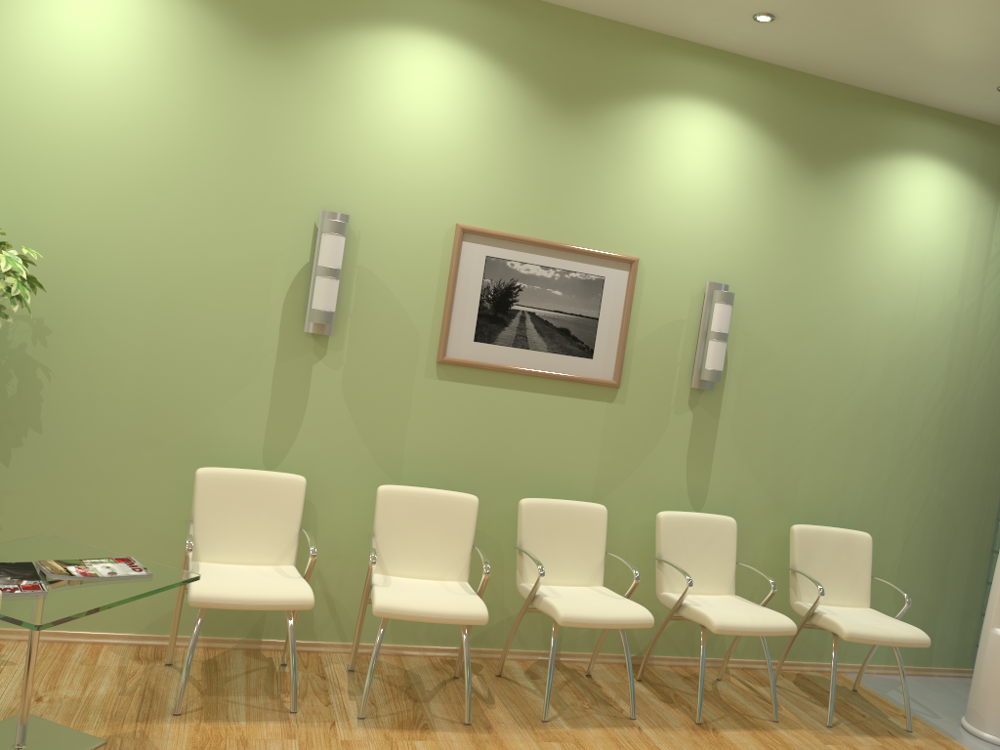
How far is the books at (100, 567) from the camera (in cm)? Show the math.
Opposite edges: (38, 570), (145, 567)
Real span ≈ 37.6 cm
Span in pixels = √((145 − 38)² + (570 − 567)²) = 107 px
Focal length ≈ 870 px
Distance from the camera = focal length × real span ÷ span in pixels = 870 × 37.6 ÷ 107 = 305.7 cm
